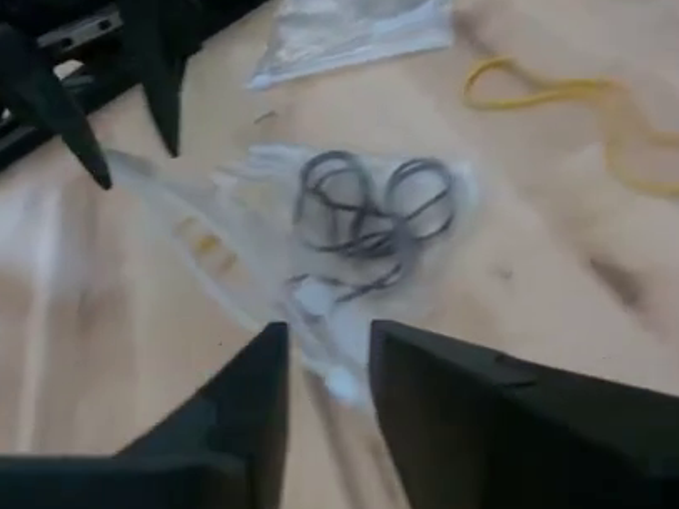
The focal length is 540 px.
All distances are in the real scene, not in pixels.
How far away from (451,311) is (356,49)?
233mm

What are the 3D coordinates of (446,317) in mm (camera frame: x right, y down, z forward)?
(47, 28, 248)

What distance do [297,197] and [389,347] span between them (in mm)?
245

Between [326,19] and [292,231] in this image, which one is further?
[326,19]

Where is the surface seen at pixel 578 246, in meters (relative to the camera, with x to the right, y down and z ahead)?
(0.102, -0.004, 0.245)

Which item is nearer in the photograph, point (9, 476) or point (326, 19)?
point (9, 476)

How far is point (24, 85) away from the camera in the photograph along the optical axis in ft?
0.708

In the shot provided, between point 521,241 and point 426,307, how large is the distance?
53mm

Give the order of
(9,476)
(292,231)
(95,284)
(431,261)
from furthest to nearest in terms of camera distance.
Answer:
(95,284), (292,231), (431,261), (9,476)

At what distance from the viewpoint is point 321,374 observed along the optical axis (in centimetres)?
25.3

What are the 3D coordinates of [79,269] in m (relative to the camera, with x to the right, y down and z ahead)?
(-0.189, 0.011, 0.373)

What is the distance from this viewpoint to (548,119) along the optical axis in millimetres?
294

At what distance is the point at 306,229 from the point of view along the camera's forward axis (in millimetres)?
312

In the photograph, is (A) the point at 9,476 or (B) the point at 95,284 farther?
(B) the point at 95,284

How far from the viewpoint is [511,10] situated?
1.175ft

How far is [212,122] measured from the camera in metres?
0.417

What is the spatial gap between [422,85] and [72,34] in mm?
208

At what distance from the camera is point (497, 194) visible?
27.6cm

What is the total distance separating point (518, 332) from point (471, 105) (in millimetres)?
147

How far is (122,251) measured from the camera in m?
0.366

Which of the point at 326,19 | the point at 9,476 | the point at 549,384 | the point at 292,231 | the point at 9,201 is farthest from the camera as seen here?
the point at 9,201

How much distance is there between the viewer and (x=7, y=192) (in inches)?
19.29

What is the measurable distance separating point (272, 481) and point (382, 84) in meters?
0.320
